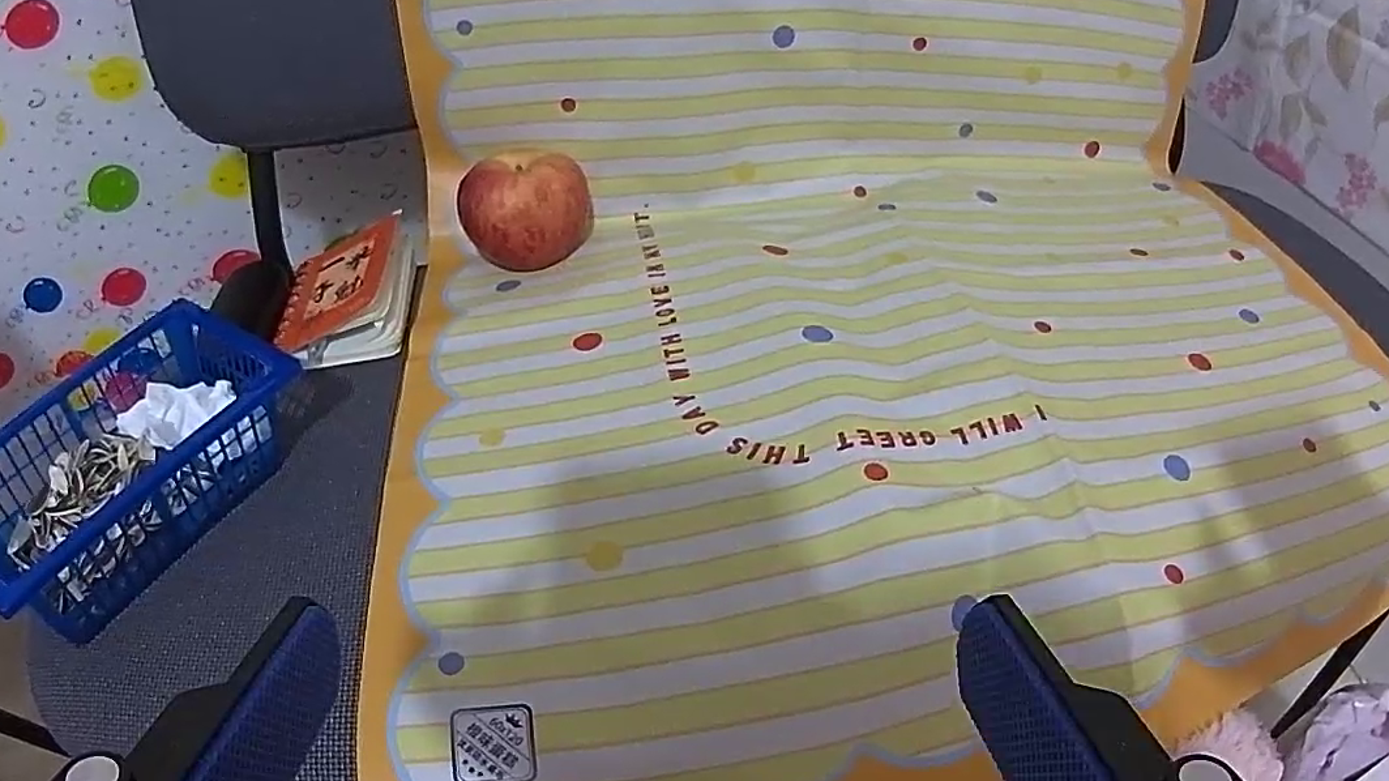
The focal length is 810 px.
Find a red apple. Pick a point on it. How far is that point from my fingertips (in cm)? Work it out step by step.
Where the fingertips would meet: pixel (641, 596), depth ≈ 13.1 cm
Red apple: pixel (524, 207), depth ≈ 44.3 cm
Ahead = object depth - fingertip depth = 44.3 - 13.1 = 31.2 cm
Right of the fingertips ≈ -6.7 cm
Down from the fingertips ≈ -13.6 cm
Distance = √(ahead² + right² + down²) = √(31.2² + (-6.7)² + (-13.6)²) = 34.7 cm
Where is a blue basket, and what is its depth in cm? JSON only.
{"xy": [191, 485], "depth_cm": 30.9}
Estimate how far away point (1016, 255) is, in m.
0.445
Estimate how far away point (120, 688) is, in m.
0.266
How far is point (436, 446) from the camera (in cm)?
36.8
